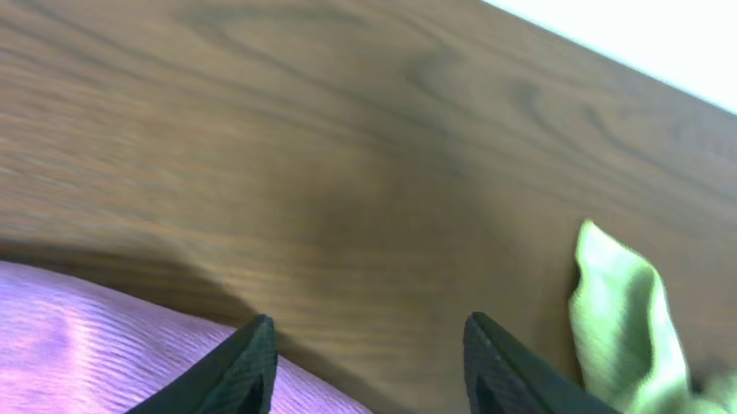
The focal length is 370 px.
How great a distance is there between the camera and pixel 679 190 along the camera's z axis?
1.110 feet

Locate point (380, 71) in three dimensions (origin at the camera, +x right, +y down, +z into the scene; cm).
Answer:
(1.0, -8.8, 24.5)

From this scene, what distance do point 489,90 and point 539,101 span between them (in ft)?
0.16

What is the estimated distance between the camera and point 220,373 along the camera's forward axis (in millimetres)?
65

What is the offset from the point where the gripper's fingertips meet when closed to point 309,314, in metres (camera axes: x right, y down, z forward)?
(-0.028, 0.021, 0.095)

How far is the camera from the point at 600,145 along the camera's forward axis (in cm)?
31.1

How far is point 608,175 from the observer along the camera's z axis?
0.30 meters

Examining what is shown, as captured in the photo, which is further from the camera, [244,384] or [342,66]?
[342,66]

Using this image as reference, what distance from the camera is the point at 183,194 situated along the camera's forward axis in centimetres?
18.1

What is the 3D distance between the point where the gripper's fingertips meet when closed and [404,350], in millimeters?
119

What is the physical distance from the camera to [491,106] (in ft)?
0.90

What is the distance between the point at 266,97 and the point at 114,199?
0.09 metres

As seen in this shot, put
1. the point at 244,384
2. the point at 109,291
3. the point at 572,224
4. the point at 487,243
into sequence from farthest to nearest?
1. the point at 572,224
2. the point at 487,243
3. the point at 109,291
4. the point at 244,384

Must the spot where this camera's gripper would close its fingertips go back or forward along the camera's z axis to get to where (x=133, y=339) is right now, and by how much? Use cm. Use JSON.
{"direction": "forward", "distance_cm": 4.3}

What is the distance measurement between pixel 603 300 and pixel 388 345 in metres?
0.16

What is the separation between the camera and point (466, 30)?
0.29 metres

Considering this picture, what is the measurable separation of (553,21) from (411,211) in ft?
0.77

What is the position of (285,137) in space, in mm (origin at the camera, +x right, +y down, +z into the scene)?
(-45, -38, 208)

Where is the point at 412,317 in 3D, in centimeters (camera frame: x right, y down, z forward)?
(2.7, 6.3, 21.0)

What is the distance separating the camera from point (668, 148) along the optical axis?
0.35m

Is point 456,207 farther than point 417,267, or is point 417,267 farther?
point 456,207

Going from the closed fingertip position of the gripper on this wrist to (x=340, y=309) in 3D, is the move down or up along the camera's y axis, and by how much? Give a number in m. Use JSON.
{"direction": "down", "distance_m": 0.020}

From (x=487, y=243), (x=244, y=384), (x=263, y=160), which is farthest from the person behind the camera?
(x=487, y=243)

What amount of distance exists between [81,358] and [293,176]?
11.9 cm

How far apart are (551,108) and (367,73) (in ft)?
0.52

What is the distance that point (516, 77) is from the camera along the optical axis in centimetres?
29.3
